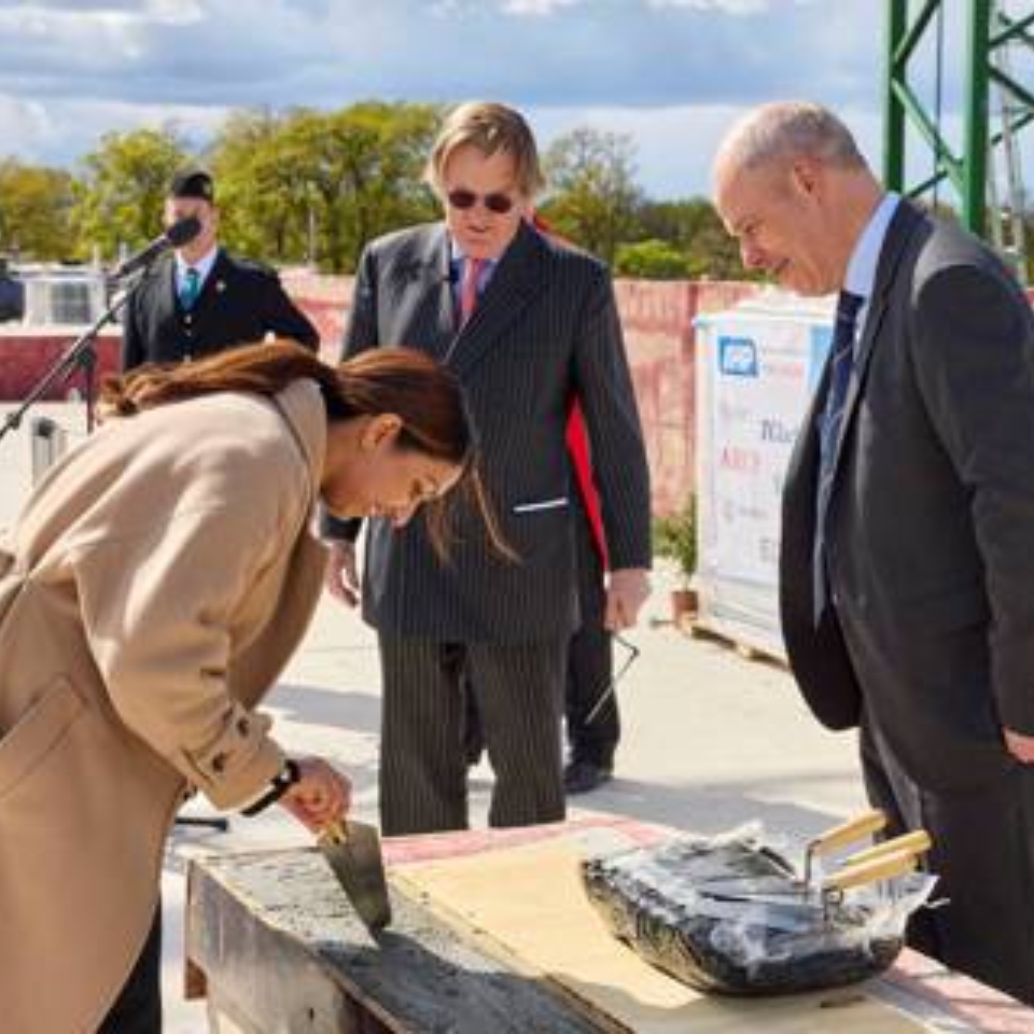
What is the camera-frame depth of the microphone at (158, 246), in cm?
725.4
